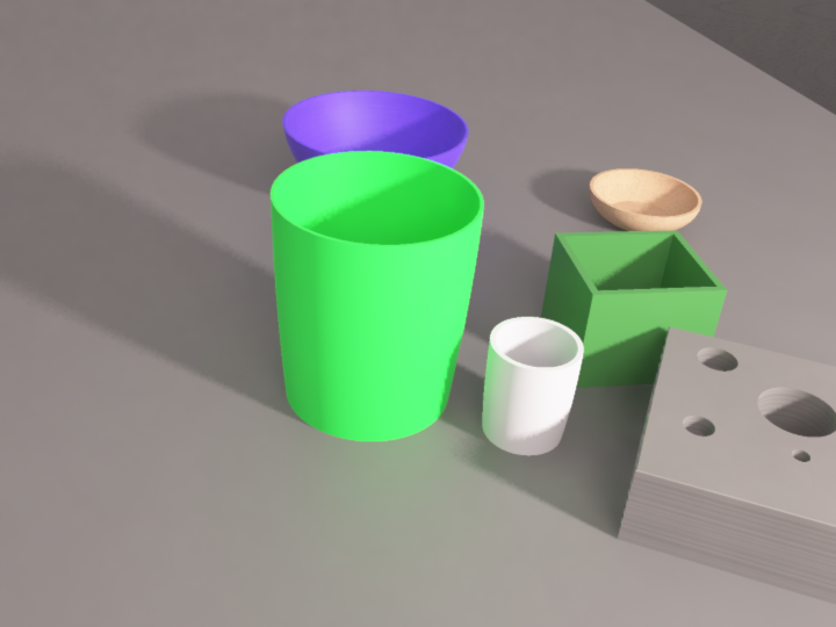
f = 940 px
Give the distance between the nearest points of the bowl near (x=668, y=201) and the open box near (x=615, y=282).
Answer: around 9 cm
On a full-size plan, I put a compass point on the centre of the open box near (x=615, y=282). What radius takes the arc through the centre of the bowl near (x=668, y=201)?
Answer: around 18 cm
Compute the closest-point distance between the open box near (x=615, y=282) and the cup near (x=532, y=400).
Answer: around 3 cm
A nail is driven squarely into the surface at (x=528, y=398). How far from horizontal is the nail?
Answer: around 1 degree
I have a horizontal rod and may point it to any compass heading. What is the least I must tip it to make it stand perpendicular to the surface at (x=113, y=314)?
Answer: around 90 degrees
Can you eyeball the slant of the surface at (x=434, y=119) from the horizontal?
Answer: around 73 degrees
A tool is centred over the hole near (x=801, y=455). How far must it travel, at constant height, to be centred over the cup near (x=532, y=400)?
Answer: around 13 cm
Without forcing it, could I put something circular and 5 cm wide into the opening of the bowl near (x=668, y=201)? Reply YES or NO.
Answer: YES
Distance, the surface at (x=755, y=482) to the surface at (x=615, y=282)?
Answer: around 19 cm
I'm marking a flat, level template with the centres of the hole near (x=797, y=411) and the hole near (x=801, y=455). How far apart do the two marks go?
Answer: around 3 cm
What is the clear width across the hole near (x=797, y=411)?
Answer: around 4 cm
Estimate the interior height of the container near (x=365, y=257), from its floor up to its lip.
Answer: around 11 cm
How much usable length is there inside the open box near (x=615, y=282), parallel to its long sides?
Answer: around 7 cm
